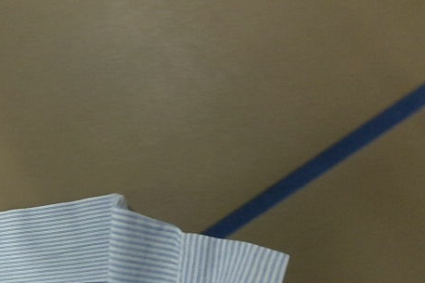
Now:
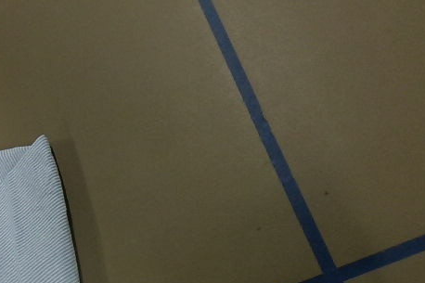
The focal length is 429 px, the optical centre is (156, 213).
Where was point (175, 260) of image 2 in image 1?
out of view
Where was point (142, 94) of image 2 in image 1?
out of view
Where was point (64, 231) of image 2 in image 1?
out of view
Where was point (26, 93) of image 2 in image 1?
out of view
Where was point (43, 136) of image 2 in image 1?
out of view
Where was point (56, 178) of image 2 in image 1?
out of view
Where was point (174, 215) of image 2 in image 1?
out of view
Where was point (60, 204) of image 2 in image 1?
out of view
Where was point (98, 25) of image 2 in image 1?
out of view
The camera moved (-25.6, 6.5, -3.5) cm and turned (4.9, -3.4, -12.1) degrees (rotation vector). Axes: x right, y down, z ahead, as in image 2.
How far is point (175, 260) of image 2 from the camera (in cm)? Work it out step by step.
Same point in image 1: out of view, so can't triangulate
Depth by eye: about 33.8 cm
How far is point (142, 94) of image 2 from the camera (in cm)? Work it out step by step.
Same point in image 1: out of view, so can't triangulate
Depth by eye: about 37.3 cm
